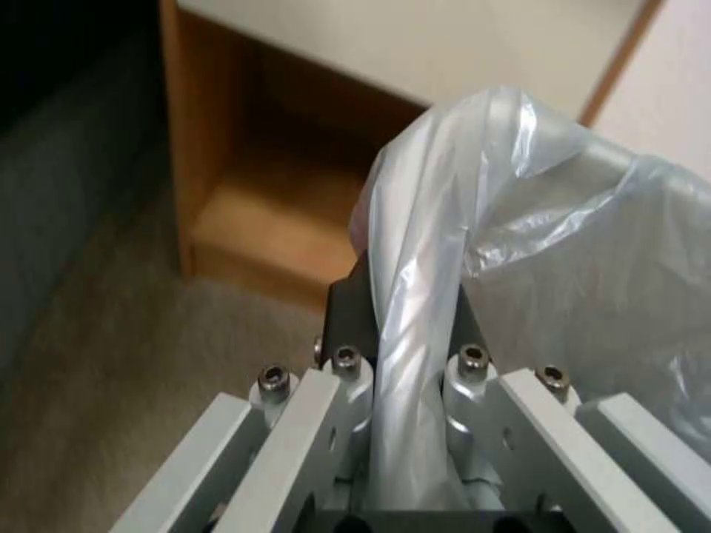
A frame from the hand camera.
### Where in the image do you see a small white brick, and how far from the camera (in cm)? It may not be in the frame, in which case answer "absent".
absent

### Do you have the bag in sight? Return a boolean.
true

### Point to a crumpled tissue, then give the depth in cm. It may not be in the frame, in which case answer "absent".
absent

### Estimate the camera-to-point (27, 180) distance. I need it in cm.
36.4 centimeters

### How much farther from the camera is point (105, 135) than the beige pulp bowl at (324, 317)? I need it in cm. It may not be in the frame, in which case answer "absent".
absent

